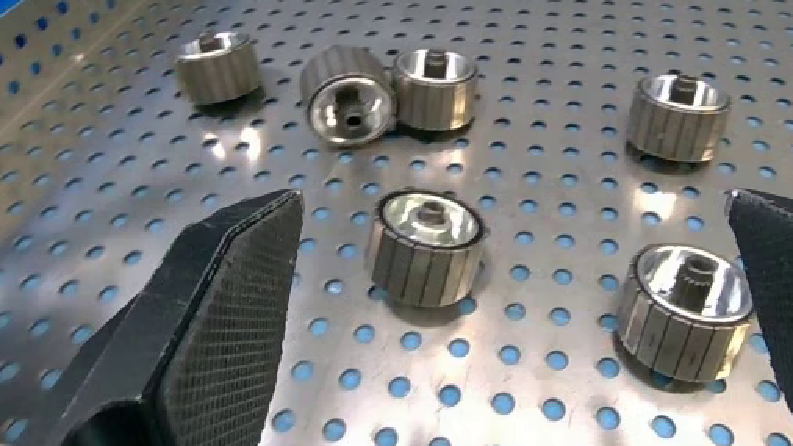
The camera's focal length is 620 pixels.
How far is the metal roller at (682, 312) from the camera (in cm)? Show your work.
True size ≈ 3.7 cm
Opposite edges: (660, 373), (706, 251)
Size in pixels = √((706 - 660)² + (373 - 251)²) = 130 px
Distance from the camera = focal length × true size / size in pixels = 620 × 3.7 / 130 = 17.6 cm
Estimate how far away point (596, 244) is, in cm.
21.2
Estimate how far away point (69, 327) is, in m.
0.194
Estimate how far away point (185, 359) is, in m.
0.060
